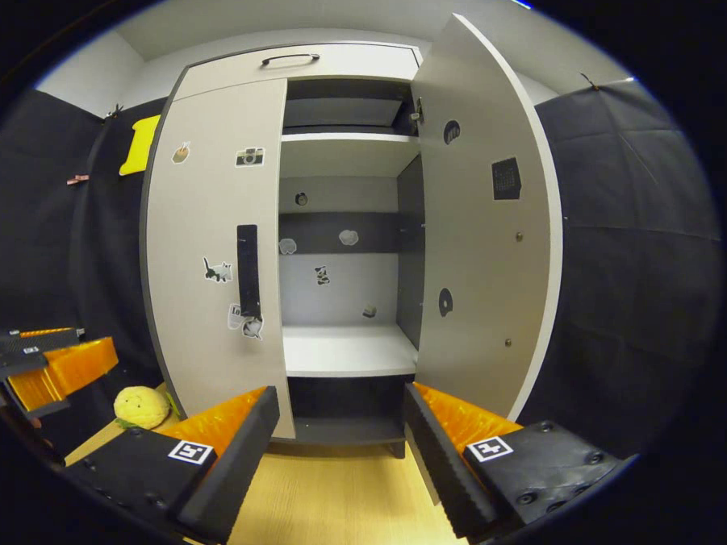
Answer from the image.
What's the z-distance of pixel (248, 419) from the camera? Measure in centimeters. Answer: 10.2 centimeters
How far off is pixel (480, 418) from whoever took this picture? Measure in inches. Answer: 3.7 inches
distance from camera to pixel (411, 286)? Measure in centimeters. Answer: 56.9 centimeters
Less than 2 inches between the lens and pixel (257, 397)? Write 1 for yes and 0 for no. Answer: 0
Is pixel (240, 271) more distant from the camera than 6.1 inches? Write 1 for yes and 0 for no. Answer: 1
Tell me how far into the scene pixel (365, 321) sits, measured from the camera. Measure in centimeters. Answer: 70.7 centimeters
